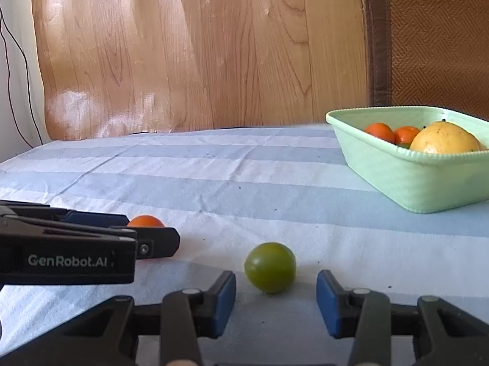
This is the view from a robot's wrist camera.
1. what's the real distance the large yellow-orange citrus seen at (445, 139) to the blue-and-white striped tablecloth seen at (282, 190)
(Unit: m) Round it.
0.15
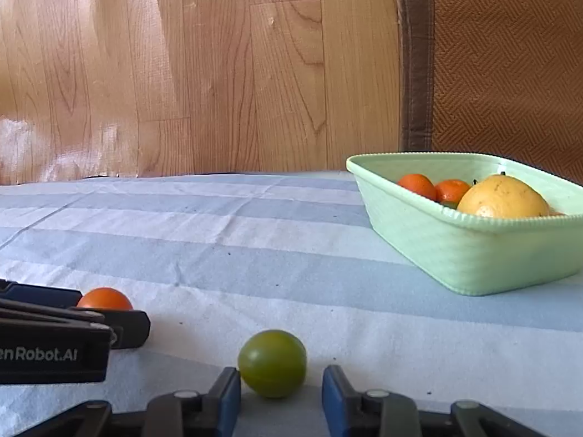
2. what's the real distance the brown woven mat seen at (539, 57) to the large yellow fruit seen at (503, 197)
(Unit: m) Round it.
0.31
